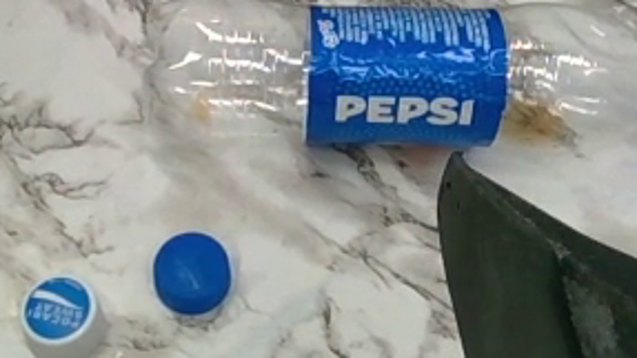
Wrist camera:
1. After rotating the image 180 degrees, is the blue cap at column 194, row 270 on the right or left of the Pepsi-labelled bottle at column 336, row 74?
Right
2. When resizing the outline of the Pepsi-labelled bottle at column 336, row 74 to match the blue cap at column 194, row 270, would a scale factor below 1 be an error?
No
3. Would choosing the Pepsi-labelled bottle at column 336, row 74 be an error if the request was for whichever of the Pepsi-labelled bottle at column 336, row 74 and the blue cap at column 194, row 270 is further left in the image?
Yes
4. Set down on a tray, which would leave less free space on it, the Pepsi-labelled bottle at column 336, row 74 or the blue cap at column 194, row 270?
The Pepsi-labelled bottle
